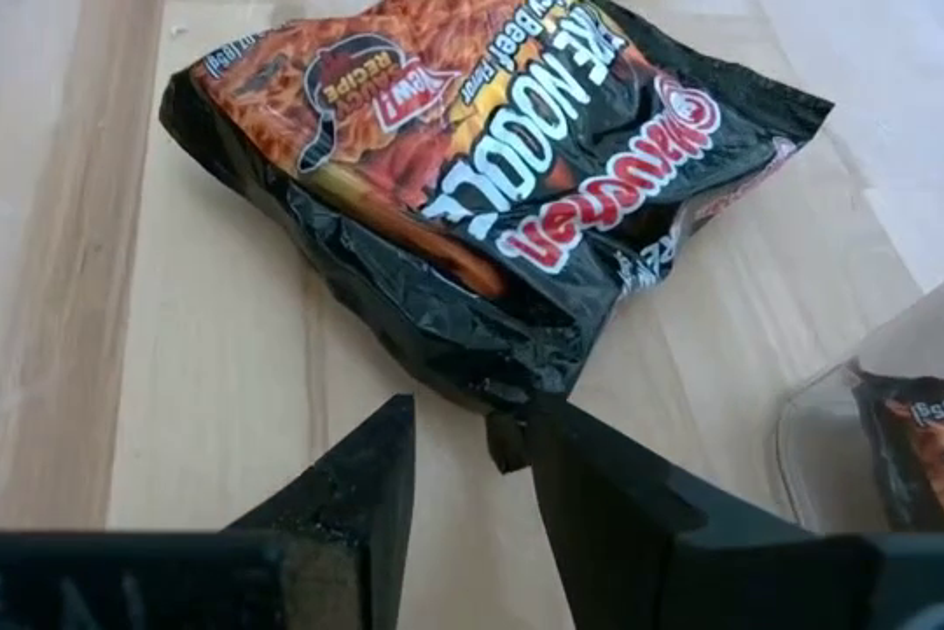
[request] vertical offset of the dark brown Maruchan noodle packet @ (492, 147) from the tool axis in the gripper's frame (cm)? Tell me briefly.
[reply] Approximately 4.7 centimeters up.
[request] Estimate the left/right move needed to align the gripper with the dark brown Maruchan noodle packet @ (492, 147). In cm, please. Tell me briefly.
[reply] Something like 0.7 centimeters right.
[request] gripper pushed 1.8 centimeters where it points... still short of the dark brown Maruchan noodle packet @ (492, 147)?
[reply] yes
